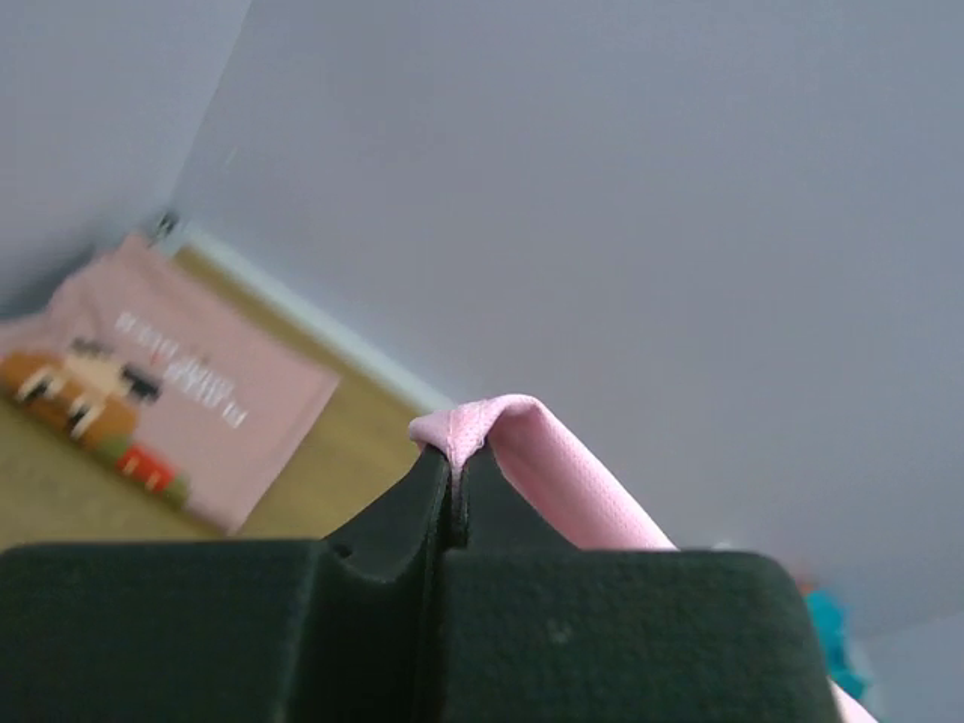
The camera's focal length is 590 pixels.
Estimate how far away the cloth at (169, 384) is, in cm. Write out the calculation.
Real size: about 25.1 cm
Edge pixels: (51, 300), (283, 466)
Apparent size = sqrt((283 - 51)^2 + (466 - 300)^2) = 285 px
Depth = focal length * real size / apparent size = 590 * 25.1 / 285 = 52.0 cm
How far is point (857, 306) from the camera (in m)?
0.612
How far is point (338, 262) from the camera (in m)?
0.707
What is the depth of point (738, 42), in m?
0.494
